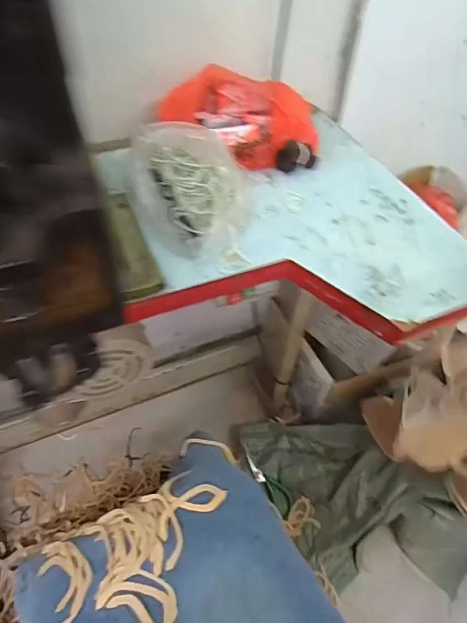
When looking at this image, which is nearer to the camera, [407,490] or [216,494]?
[216,494]

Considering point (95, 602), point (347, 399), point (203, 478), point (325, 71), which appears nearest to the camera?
point (95, 602)

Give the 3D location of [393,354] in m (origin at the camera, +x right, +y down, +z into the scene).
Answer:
(0.375, 0.102, 1.020)

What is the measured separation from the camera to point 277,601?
45.4 centimetres

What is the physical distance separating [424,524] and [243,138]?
2.805 feet

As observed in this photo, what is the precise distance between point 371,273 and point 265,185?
0.21 metres

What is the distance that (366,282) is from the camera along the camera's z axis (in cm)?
53.1

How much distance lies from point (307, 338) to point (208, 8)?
707mm

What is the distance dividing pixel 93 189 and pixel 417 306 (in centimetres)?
44.7

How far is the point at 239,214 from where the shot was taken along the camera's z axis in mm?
573

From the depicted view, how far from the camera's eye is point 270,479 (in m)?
1.06

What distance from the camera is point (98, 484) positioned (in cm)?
106.7

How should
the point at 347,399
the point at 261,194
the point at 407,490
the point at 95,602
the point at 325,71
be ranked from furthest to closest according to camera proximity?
the point at 347,399
the point at 407,490
the point at 325,71
the point at 261,194
the point at 95,602

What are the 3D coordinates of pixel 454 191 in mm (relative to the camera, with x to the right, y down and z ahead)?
(552, -298, 1084)

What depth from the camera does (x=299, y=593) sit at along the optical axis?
46.5 centimetres

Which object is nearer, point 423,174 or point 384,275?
point 384,275

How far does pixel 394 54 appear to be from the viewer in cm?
139.2

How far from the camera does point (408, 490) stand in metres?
0.94

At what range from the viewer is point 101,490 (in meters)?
1.06

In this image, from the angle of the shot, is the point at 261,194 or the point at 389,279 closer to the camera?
the point at 389,279

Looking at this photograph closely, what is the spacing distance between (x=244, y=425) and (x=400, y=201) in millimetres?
693

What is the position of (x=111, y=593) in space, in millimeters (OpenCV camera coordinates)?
(-134, 310, 477)

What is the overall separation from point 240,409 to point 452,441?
23.37 inches
